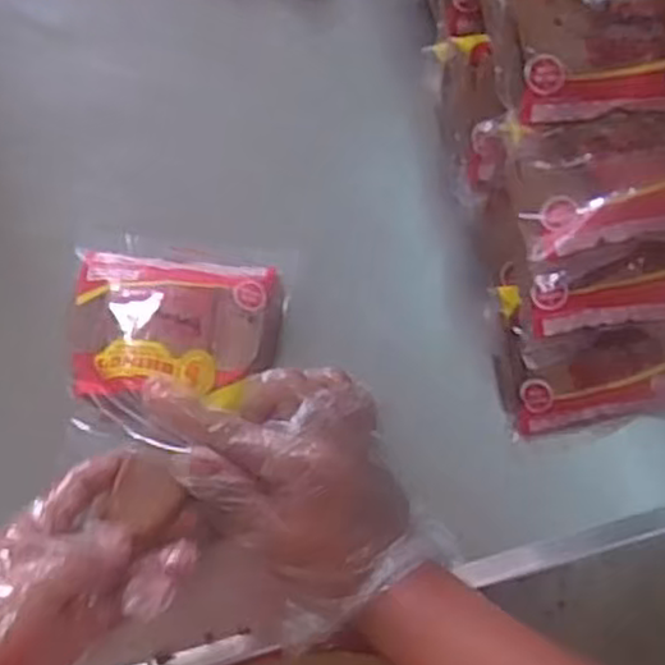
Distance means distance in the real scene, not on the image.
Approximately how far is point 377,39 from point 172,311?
254 mm

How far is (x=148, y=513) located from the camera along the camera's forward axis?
20.89 inches

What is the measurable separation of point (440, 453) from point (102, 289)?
25.9cm

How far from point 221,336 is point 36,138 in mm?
226

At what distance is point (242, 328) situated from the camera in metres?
0.582

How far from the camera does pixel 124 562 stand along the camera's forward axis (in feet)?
1.714

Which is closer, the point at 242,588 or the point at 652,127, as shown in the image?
the point at 652,127

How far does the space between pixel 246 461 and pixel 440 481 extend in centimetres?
16.9

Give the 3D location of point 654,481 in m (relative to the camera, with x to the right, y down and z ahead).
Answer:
(0.222, 0.103, 0.602)

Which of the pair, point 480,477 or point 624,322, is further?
point 480,477

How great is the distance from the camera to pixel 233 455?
519 millimetres

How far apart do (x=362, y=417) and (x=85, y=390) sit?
17.6 centimetres

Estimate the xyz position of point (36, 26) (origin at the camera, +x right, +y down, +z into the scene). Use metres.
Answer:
(-0.210, -0.218, 0.647)

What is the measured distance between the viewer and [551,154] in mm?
521

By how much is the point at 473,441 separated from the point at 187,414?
0.216 metres

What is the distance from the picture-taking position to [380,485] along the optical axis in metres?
0.549

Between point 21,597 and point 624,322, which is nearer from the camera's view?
point 21,597

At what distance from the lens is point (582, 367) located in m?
0.566

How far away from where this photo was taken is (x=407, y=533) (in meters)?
0.541

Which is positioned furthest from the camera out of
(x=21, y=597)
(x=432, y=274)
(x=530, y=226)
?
(x=432, y=274)

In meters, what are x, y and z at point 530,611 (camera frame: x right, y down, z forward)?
(0.309, 0.438, 1.370)

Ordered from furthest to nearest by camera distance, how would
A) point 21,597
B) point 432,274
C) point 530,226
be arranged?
point 432,274 → point 530,226 → point 21,597

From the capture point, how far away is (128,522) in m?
0.528
